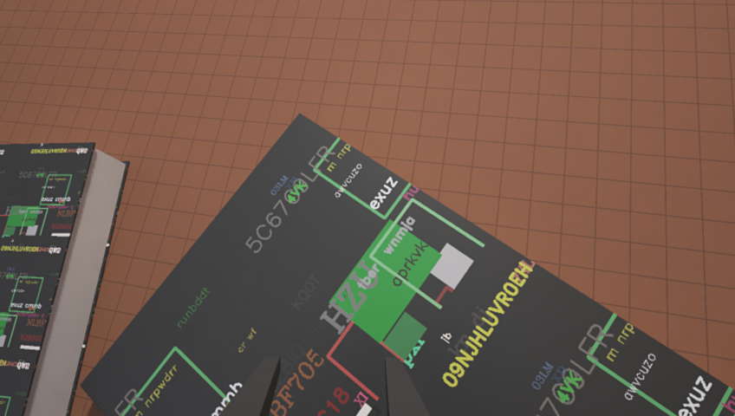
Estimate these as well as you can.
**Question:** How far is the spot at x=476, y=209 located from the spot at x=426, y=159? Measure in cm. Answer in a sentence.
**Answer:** Going straight from the spot at x=476, y=209 to the spot at x=426, y=159 covers 3.5 cm.

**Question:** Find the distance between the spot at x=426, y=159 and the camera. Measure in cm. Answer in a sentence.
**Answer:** The estimated depth of the spot at x=426, y=159 from the camera is 20.0 cm.

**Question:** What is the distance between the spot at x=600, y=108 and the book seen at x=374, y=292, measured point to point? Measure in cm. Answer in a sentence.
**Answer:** The vector from the spot at x=600, y=108 to the book seen at x=374, y=292 has a length of 13.8 cm.

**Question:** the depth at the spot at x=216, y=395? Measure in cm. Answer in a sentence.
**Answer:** The distance from the camera to the spot at x=216, y=395 comes out to 17.2 cm.

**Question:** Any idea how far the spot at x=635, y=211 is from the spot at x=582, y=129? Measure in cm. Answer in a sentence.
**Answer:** The distance of the spot at x=635, y=211 from the spot at x=582, y=129 is about 4.4 cm.

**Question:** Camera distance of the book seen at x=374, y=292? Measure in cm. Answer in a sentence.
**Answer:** Relative to the camera, the book seen at x=374, y=292 sits at a depth of 17.4 cm.

